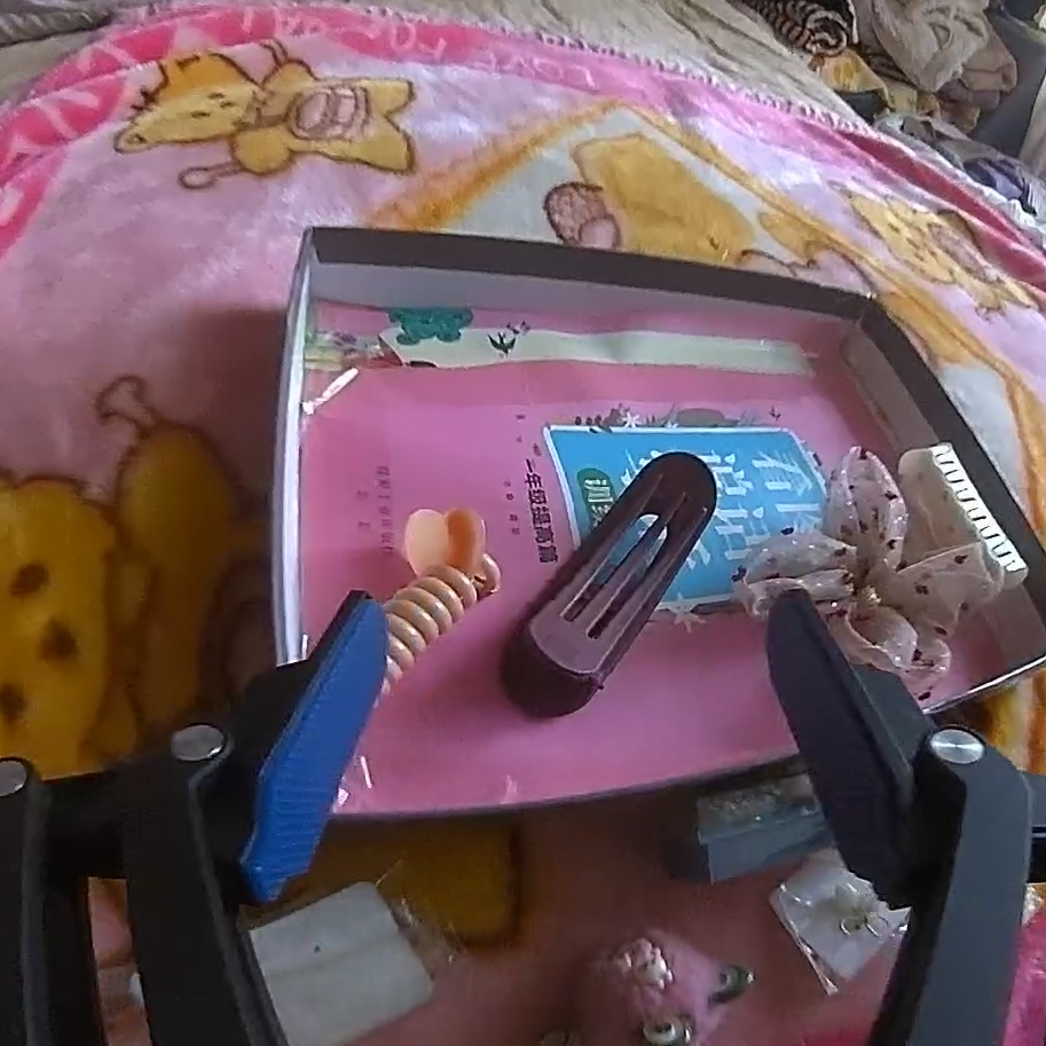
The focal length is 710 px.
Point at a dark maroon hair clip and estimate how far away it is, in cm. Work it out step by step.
Pixel: (615, 580)
Opposite edges: (572, 556), (652, 615)
Apparent size = √((652 − 572)² + (615 − 556)²) = 99 px
Physical size ≈ 3.3 cm
Distance = focal length × physical size / apparent size = 710 × 3.3 / 99 = 23.7 cm
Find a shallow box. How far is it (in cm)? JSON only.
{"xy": [575, 276], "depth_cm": 32.1}
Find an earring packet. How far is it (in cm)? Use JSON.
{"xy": [839, 918], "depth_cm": 16.9}
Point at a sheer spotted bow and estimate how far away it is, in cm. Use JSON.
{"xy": [850, 574], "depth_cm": 24.0}
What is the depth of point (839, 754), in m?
0.081
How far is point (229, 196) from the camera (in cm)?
33.0
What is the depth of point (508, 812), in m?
0.179
